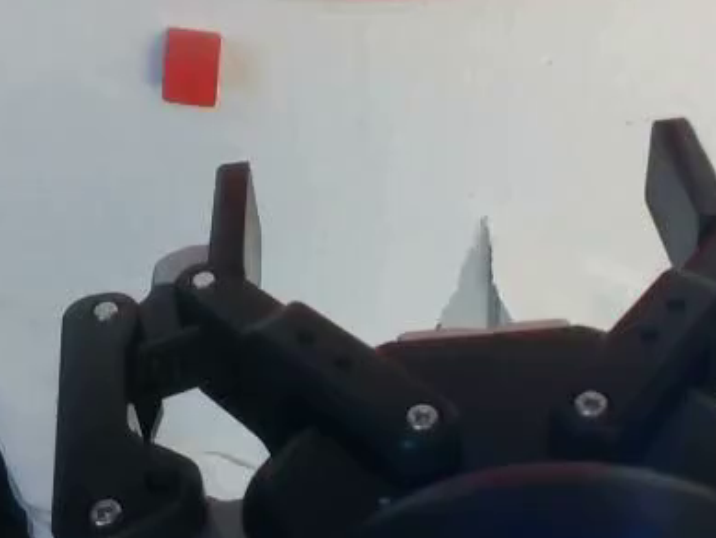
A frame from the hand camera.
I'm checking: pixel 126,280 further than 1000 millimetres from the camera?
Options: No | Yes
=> No
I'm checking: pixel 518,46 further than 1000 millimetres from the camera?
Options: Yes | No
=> No
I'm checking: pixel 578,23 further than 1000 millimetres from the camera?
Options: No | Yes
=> No
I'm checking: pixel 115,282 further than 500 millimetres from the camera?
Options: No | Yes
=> Yes
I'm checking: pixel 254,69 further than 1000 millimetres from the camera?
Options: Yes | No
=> No
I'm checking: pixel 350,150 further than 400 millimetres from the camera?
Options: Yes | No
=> Yes
